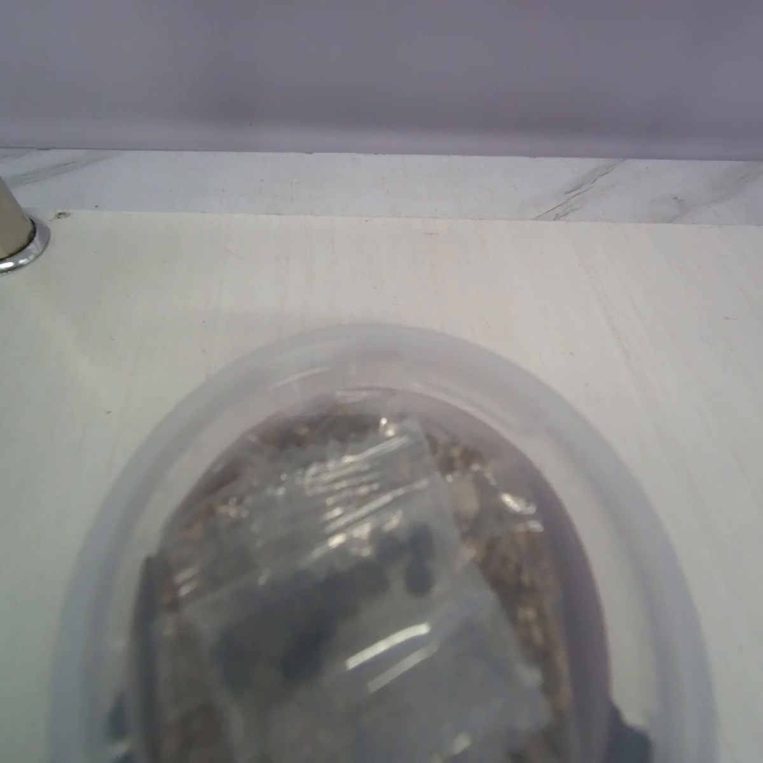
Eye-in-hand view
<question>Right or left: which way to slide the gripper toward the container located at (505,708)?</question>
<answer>Going by the photo, right.</answer>
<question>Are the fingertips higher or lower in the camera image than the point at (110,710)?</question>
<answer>The fingertips are higher in the camera image.</answer>
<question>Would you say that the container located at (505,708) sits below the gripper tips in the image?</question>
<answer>Yes.</answer>
